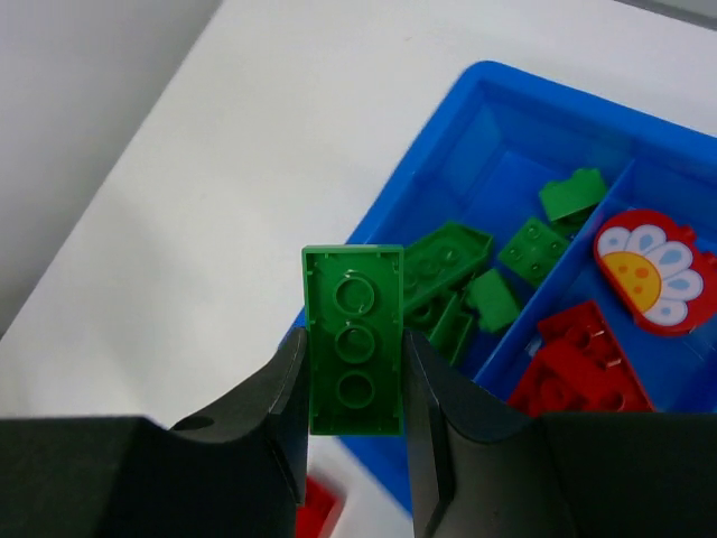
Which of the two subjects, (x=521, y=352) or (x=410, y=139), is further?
(x=410, y=139)

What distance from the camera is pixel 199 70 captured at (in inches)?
18.74

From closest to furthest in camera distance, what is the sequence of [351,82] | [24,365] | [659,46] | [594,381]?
[594,381] → [659,46] → [351,82] → [24,365]

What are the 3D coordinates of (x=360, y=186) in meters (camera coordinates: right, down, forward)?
(-0.005, -0.068, 0.344)

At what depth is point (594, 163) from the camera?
22.9 centimetres

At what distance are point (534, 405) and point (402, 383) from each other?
0.495ft

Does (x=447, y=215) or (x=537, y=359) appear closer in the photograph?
(x=537, y=359)

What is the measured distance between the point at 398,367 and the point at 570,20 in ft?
0.990

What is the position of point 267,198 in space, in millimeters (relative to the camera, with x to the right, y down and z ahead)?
(-87, -66, 387)

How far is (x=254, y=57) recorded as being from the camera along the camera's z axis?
0.439 m

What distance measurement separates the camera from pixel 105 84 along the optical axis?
53.5cm

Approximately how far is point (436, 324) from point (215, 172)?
0.290 meters

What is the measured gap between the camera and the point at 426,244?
25.3 centimetres

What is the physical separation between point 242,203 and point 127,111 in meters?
0.299

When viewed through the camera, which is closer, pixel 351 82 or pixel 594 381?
pixel 594 381

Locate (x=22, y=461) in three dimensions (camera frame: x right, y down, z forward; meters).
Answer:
(-0.025, 0.014, 0.032)

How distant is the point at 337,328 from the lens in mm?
143

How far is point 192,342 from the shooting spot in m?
0.390

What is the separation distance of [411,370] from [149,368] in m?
0.376

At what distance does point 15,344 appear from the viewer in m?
0.526

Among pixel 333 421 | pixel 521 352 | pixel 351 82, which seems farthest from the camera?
pixel 351 82

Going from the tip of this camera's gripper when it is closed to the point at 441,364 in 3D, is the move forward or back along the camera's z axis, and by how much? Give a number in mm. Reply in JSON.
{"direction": "back", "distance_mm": 44}

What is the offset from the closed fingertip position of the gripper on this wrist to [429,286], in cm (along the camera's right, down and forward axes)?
(3.7, -1.5, 9.1)

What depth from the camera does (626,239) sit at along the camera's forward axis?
21.7 centimetres

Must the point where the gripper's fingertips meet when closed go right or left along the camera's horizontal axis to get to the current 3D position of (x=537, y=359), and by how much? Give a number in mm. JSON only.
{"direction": "right", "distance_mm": 82}

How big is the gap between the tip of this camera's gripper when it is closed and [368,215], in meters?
0.103

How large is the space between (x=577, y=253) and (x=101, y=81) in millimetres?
575
